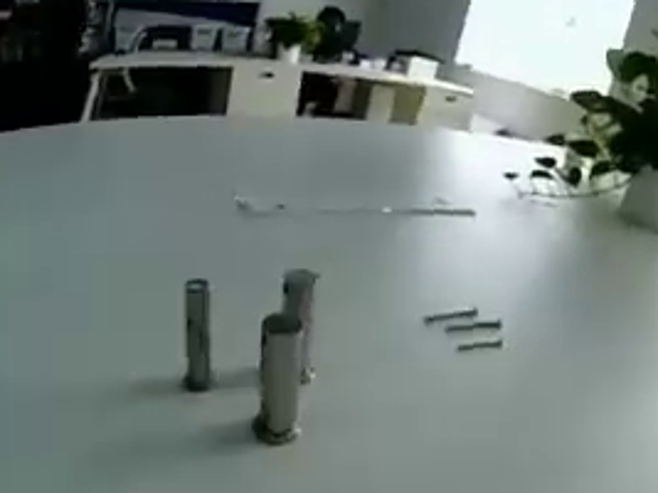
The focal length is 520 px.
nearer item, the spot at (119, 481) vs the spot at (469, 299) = the spot at (119, 481)
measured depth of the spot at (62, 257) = 40.7 cm
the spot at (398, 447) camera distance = 25.3 cm
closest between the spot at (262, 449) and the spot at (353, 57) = the spot at (262, 449)
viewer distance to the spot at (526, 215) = 69.5 cm
